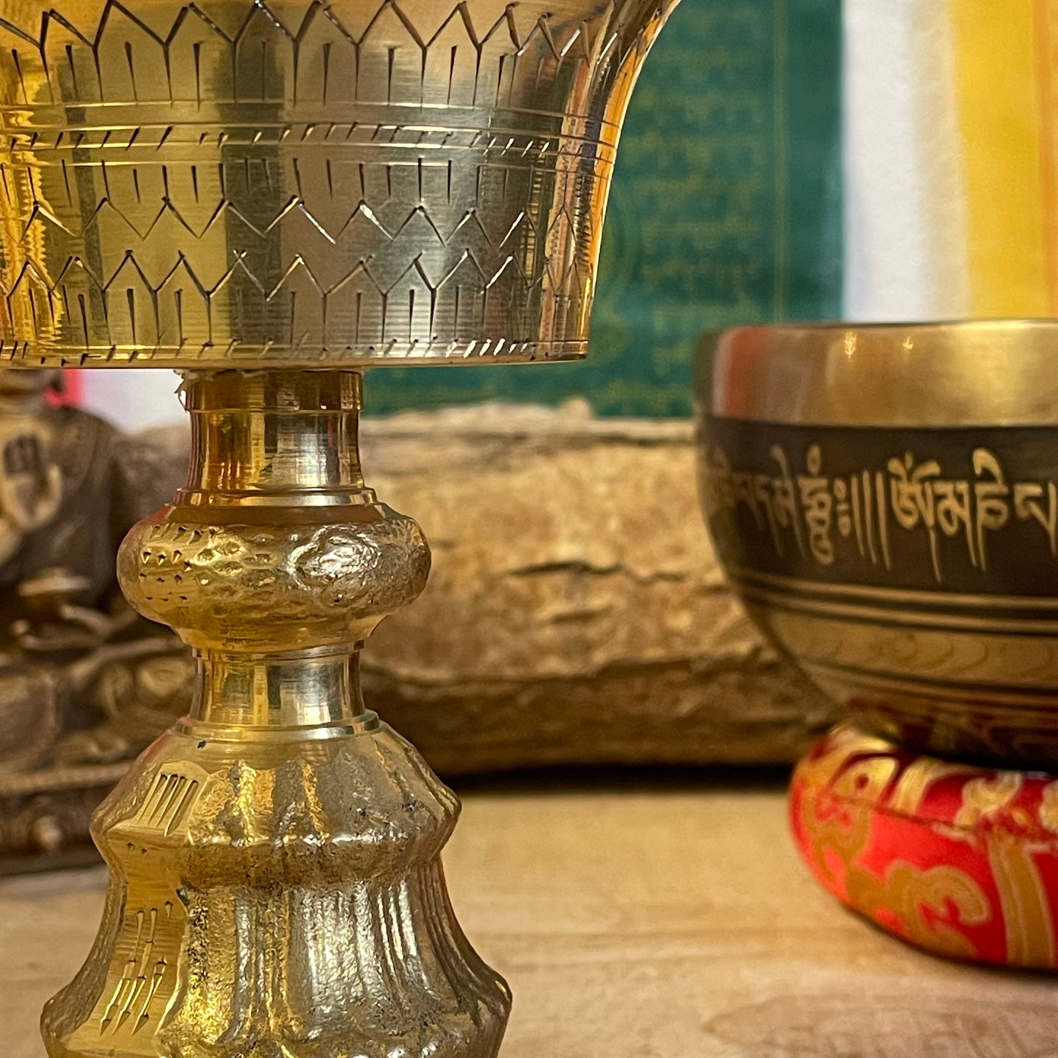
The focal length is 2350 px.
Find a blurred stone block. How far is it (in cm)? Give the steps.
Location: (568, 599)
Edges: (362, 437), (787, 761)
Apparent span = sqrt((787 - 362)^2 + (761 - 437)^2) = 534 px
Real span: about 17.0 cm
Depth = focal length * real span / apparent span = 2350 * 17.0 / 534 = 74.8 cm
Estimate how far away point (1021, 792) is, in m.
0.60
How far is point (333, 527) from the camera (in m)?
0.49
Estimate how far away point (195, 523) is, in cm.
49.3
